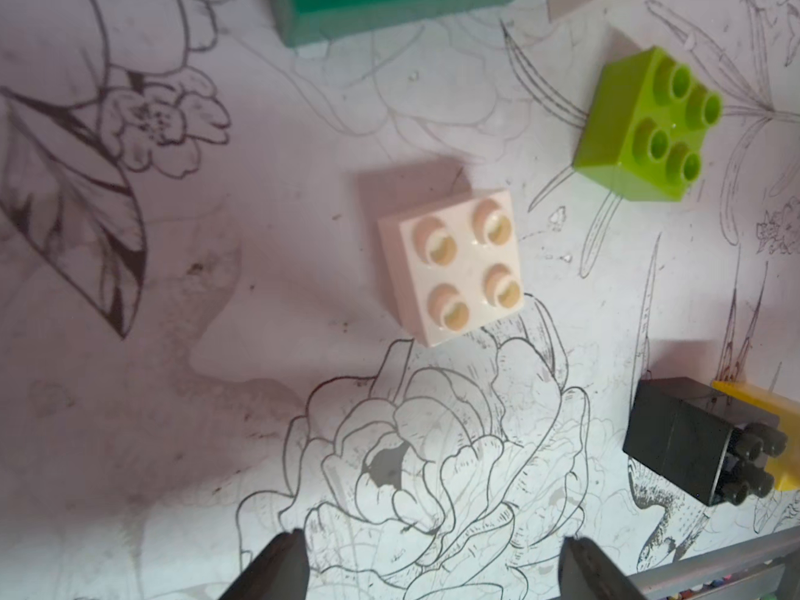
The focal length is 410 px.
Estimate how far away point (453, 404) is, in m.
0.14
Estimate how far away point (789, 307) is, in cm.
21.3
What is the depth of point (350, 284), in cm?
11.4
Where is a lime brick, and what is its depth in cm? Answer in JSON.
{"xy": [657, 111], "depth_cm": 11.9}
